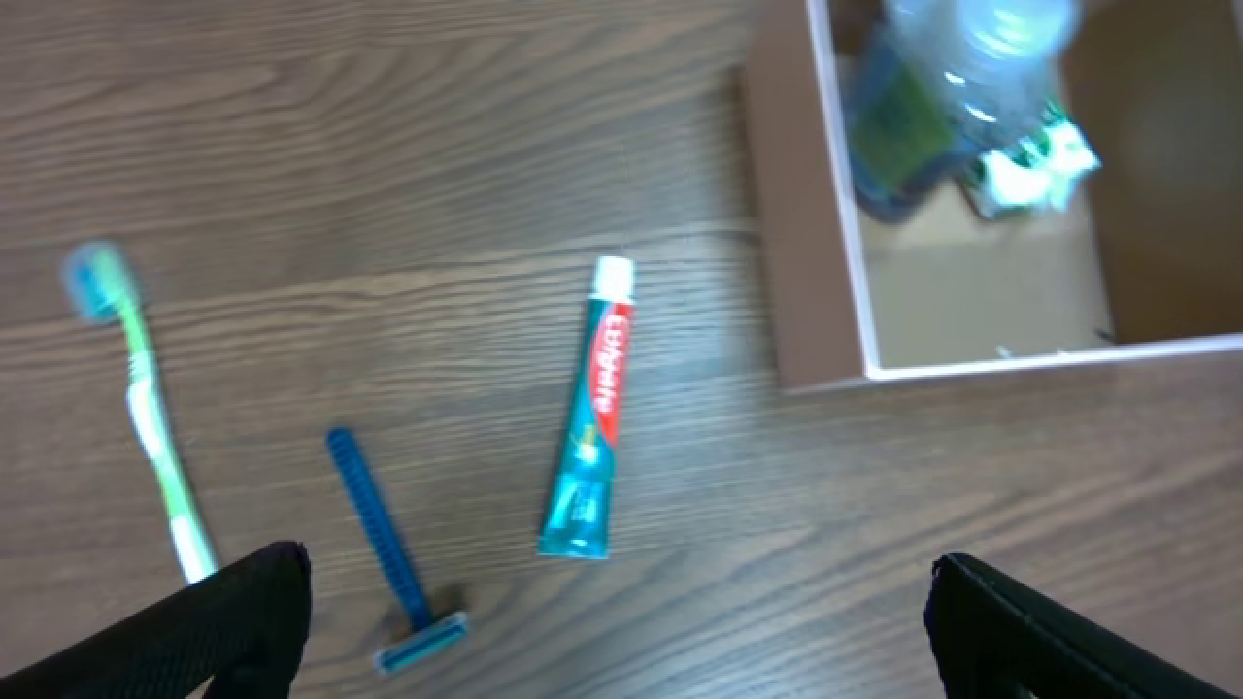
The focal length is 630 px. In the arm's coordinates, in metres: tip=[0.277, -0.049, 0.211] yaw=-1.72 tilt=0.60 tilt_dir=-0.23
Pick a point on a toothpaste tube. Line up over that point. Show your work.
Toothpaste tube: at (575, 525)
Where the gripper would land: (597, 482)
Error right in the image ~ -0.010 m
Error up in the image ~ -0.020 m
Image right, in the arm's axes = (cos(yaw), sin(yaw)) = (cos(-1.72), sin(-1.72)) = (-0.149, -0.989)
Image up, in the arm's axes = (-sin(yaw), cos(yaw)) = (0.989, -0.149)
Move = error right * image right + error up * image up = -0.010 * (-0.149, -0.989) + (-0.020) * (0.989, -0.149) = (-0.018, 0.013) m
New position = tip + move = (0.277, -0.049) + (-0.018, 0.013) = (0.259, -0.036) m
Distance to move = sqrt((-0.018)**2 + 0.013**2) = 0.022 m
Lined up before moving (within 0.02 m)? 0.022 >= 0.02, so no
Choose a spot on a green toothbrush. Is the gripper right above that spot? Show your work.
Green toothbrush: at (101, 288)
Where the gripper would land: (597, 482)
Error right in the image ~ -0.240 m
Error up in the image ~ 0.089 m
Image right, in the arm's axes = (cos(yaw), sin(yaw)) = (cos(-1.72), sin(-1.72)) = (-0.149, -0.989)
Image up, in the arm's axes = (-sin(yaw), cos(yaw)) = (0.989, -0.149)
Move = error right * image right + error up * image up = -0.240 * (-0.149, -0.989) + 0.089 * (0.989, -0.149) = (0.124, 0.224) m
New position = tip + move = (0.277, -0.049) + (0.124, 0.224) = (0.401, 0.175) m
Distance to move = sqrt(0.124**2 + 0.224**2) = 0.256 m
Lined up (within 0.02 m)? 0.256 >= 0.02, so no
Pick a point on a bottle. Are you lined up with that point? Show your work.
Bottle: at (952, 88)
Where the gripper would land: (597, 482)
Error right in the image ~ 0.130 m
Error up in the image ~ 0.153 m
Image right, in the arm's axes = (cos(yaw), sin(yaw)) = (cos(-1.72), sin(-1.72)) = (-0.149, -0.989)
Image up, in the arm's axes = (-sin(yaw), cos(yaw)) = (0.989, -0.149)
Move = error right * image right + error up * image up = 0.130 * (-0.149, -0.989) + 0.153 * (0.989, -0.149) = (0.132, -0.151) m
New position = tip + move = (0.277, -0.049) + (0.132, -0.151) = (0.409, -0.200) m
Distance to move = sqrt(0.132**2 + (-0.151)**2) = 0.201 m
Lined up (within 0.02 m)? 0.201 >= 0.02, so no
